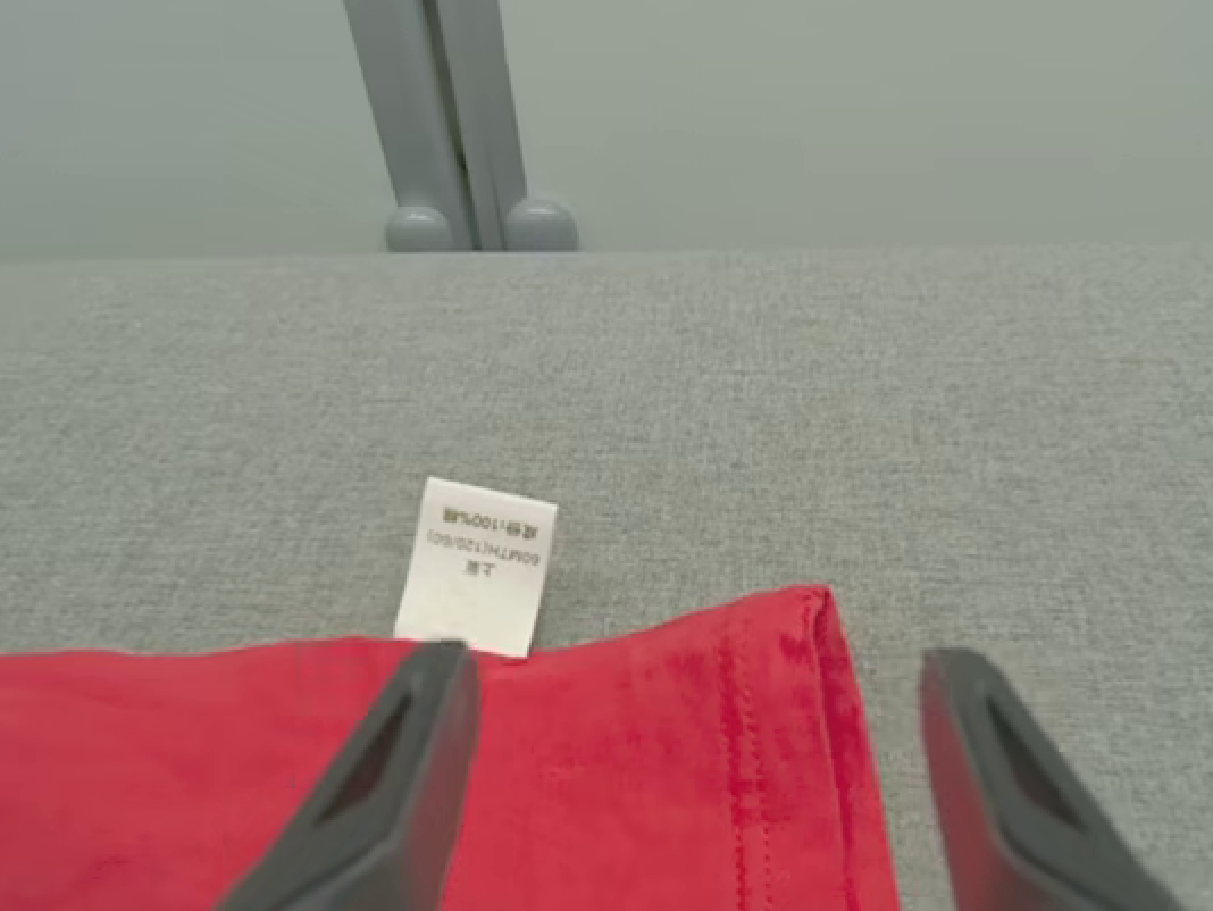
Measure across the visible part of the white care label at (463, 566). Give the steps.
True span ≈ 2.6 cm
Edges: (412, 556), (543, 583)
Apparent span = √((543 − 412)² + (583 − 556)²) = 134 px
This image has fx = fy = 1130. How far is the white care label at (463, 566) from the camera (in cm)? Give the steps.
Distance = focal length × true span / apparent span = 1130 × 2.6 / 134 = 21.9 cm
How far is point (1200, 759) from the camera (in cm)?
19.7
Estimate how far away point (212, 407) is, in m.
0.28
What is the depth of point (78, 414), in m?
0.29
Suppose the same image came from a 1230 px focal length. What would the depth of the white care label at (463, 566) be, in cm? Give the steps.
Distance = focal length × true span / apparent span = 1230 × 2.6 / 134 = 23.9 cm
